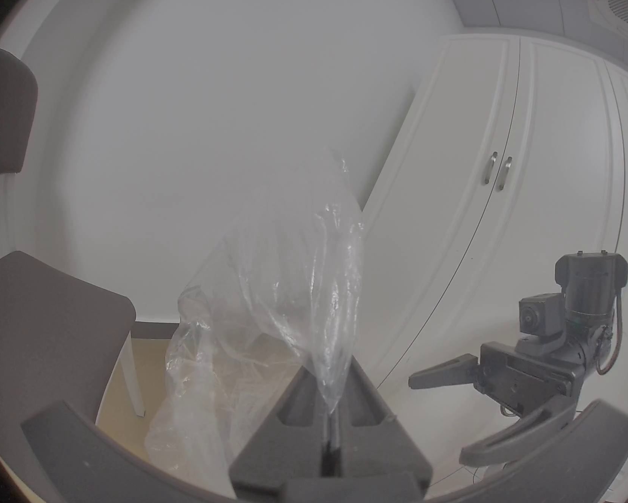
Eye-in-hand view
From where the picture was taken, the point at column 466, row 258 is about 44.0 cm away.
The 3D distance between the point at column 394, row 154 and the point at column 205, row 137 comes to 65.2 cm.
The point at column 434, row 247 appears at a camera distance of 51.2 cm.
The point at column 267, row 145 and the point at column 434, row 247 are 63.7 cm apart.
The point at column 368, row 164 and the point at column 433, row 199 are 47.8 cm apart.
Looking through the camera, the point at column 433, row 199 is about 53.2 cm away.
